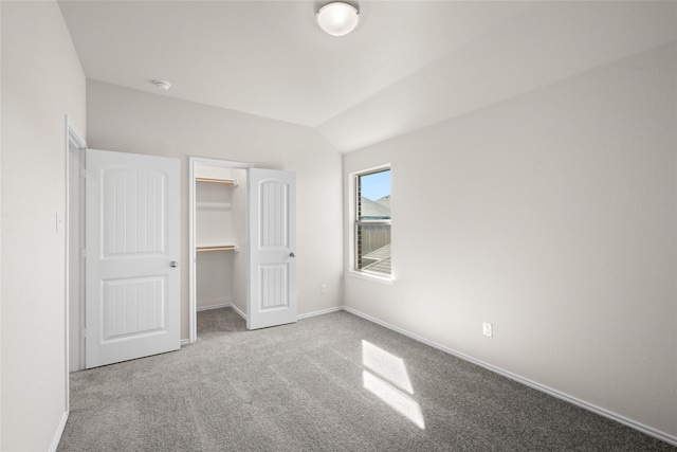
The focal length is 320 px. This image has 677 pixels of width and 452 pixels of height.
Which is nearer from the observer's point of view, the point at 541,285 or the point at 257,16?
the point at 257,16

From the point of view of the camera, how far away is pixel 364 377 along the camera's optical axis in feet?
8.78

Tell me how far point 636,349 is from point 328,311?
3.28m

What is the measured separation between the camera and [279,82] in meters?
3.04

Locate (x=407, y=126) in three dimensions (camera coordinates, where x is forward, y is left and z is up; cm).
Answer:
(352, -76, 110)

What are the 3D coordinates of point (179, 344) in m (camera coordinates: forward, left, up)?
(3.28, 1.64, -1.22)

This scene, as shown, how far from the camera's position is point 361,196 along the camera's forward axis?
462 cm

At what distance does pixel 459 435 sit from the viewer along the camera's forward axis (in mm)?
1944

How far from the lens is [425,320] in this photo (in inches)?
135

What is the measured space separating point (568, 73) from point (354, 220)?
2930 mm

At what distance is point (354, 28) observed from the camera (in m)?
2.18

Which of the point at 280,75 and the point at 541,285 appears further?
the point at 280,75

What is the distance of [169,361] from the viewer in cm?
301

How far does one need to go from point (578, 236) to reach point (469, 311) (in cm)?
114

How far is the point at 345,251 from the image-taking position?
468cm

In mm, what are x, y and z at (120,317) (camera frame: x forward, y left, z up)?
(3000, 2056, -856)

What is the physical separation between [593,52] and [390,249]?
2.54 meters

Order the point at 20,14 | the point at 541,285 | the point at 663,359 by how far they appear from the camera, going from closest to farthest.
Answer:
1. the point at 20,14
2. the point at 663,359
3. the point at 541,285

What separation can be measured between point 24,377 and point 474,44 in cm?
325

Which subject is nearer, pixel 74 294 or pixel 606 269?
pixel 606 269

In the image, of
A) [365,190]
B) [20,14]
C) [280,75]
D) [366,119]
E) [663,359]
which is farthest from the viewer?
[365,190]

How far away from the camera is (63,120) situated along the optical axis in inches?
83.0

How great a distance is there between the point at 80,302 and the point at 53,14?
226 cm
